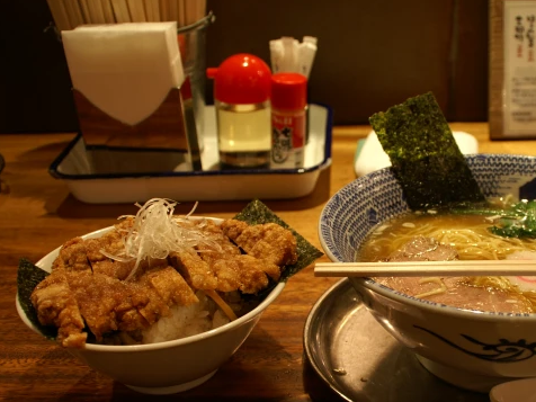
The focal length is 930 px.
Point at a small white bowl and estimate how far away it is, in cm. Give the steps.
Location: (163, 355)
Opposite edges: (19, 316), (233, 353)
Size in pixels = √((233 − 19)² + (353 − 316)²) = 217 px
Real size ≈ 11.3 cm
Distance = focal length × real size ÷ size in pixels = 930 × 11.3 ÷ 217 = 48.4 cm
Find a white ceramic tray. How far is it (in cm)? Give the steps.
Location: (203, 178)
Opposite edges: (56, 178), (331, 160)
Size in pixels = √((331 − 56)² + (178 − 160)²) = 276 px
Real size ≈ 22.2 cm
Distance = focal length × real size ÷ size in pixels = 930 × 22.2 ÷ 276 = 74.8 cm
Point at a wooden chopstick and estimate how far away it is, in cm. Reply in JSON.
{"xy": [527, 269], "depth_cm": 46.1}
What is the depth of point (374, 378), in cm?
52.4
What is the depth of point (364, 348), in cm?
55.1
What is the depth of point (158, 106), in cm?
74.4
